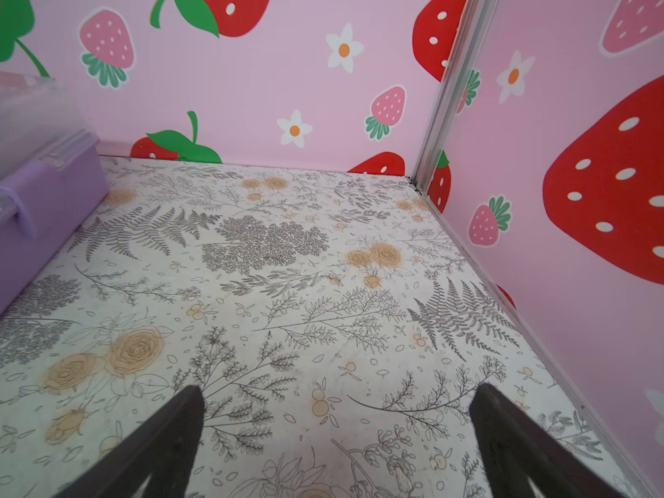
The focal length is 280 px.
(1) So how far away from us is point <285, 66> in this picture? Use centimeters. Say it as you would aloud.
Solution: Forty-five centimetres.
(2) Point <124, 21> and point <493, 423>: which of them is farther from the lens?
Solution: Point <124, 21>.
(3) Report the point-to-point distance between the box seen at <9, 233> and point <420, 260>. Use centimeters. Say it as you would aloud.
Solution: Forty-one centimetres.
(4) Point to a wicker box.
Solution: Not visible.
